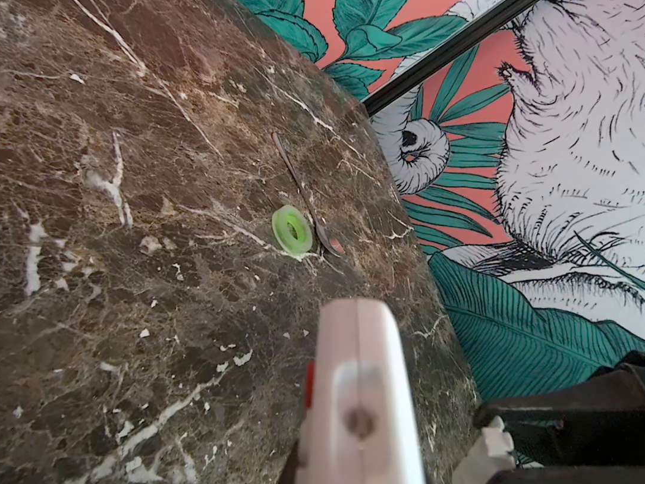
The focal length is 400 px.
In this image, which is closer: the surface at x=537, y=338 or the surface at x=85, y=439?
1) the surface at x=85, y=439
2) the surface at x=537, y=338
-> 1)
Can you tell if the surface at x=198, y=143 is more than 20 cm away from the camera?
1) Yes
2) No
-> 1)
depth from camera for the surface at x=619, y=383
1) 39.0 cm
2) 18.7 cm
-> 2)
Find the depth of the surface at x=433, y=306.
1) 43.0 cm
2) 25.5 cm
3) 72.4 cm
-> 3)
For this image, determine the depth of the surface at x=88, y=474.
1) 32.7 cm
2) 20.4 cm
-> 2)
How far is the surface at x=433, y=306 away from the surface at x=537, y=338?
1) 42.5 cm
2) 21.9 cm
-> 2)
